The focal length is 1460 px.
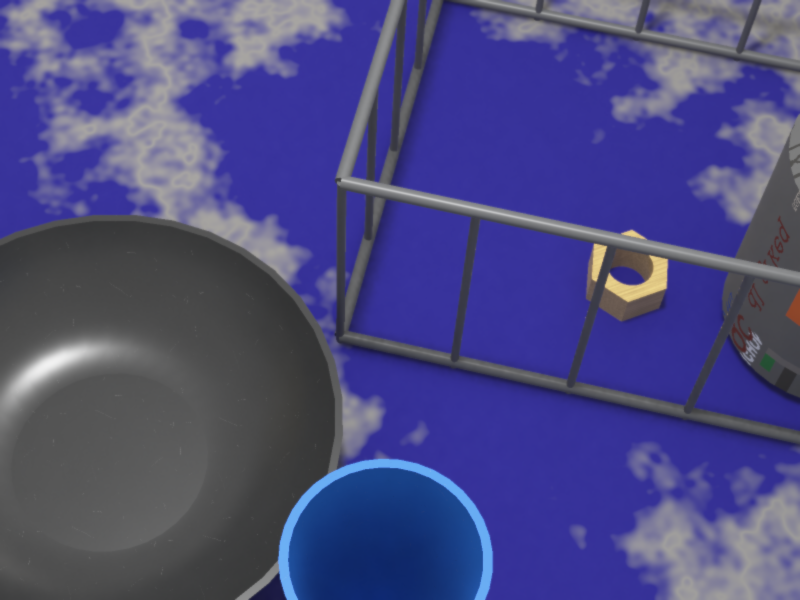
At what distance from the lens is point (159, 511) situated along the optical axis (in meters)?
0.576

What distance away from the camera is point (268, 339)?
0.596 meters

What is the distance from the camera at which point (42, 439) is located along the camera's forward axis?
1.934 feet

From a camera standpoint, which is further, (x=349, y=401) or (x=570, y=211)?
(x=570, y=211)

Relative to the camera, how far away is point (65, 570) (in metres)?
0.561

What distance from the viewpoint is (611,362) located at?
2.043 feet

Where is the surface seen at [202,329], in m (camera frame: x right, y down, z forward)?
(-0.082, 0.012, 0.608)

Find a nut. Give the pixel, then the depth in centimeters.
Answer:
(628, 295), 62.0 centimeters

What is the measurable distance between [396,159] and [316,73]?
0.066m

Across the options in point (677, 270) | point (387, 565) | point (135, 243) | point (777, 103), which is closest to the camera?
point (387, 565)

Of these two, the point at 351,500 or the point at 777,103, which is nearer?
the point at 351,500

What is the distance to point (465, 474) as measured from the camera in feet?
1.947

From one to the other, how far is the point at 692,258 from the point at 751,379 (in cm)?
13.0

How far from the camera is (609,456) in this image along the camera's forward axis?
60.0 cm

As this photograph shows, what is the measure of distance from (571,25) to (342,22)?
11.2 centimetres

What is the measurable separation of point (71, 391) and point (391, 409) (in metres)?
0.132

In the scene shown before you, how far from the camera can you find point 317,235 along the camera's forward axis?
65.0 cm

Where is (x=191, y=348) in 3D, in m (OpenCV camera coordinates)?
(-0.087, 0.020, 0.609)
